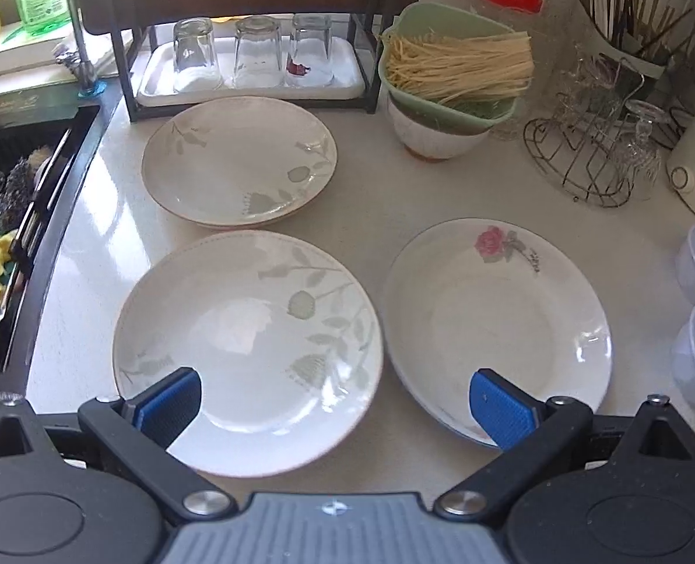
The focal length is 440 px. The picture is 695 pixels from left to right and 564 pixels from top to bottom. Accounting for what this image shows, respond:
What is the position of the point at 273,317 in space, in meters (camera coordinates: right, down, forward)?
(-0.055, 0.027, 0.324)

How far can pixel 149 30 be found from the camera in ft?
1.570

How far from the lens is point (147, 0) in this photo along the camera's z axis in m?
0.384

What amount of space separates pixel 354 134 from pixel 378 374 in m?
0.293

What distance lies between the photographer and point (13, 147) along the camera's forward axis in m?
0.438

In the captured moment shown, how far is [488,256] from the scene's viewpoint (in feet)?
1.237

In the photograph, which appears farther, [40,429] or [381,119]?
[381,119]

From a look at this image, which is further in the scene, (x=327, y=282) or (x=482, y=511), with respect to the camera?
(x=327, y=282)

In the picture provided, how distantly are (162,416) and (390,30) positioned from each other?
1.341 feet

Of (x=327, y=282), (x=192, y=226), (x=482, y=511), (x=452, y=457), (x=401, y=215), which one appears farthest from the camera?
(x=401, y=215)

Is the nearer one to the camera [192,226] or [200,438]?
[200,438]

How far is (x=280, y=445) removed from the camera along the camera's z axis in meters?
0.256

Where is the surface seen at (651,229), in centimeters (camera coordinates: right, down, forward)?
(39.4, -6.5, 46.3)

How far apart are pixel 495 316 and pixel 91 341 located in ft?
1.083

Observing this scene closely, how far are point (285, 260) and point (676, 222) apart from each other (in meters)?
0.540

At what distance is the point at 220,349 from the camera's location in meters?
0.303

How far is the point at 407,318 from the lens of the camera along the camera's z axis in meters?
0.327

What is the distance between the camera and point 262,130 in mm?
433

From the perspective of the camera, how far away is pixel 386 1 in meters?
0.376

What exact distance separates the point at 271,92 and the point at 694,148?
603 millimetres

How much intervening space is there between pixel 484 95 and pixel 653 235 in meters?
0.300

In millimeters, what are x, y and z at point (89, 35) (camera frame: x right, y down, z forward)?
(-337, -322, 432)

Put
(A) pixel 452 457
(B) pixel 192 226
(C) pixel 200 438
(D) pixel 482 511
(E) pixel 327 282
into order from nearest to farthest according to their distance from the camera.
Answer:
(D) pixel 482 511 < (C) pixel 200 438 < (A) pixel 452 457 < (E) pixel 327 282 < (B) pixel 192 226
